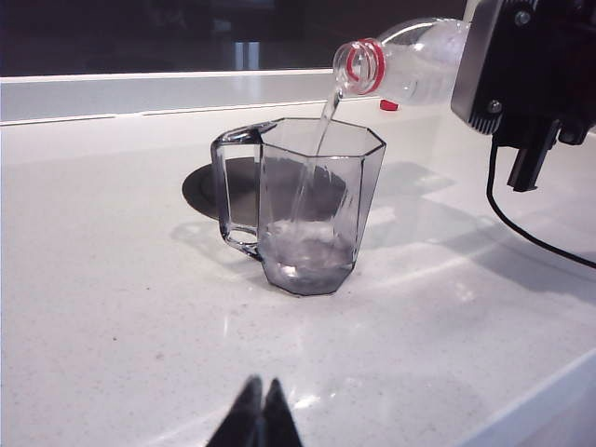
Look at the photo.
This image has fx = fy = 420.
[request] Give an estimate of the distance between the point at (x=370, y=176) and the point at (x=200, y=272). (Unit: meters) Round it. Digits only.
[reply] 0.14
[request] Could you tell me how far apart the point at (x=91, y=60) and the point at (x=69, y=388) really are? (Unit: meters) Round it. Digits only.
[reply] 0.54
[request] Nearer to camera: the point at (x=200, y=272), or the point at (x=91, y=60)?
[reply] point at (x=200, y=272)
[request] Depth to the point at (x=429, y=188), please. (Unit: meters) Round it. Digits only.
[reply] 0.46
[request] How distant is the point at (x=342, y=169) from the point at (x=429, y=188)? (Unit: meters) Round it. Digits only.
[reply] 0.25
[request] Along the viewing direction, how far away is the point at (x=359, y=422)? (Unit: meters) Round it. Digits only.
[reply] 0.20
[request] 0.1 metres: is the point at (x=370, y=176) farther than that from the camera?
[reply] yep
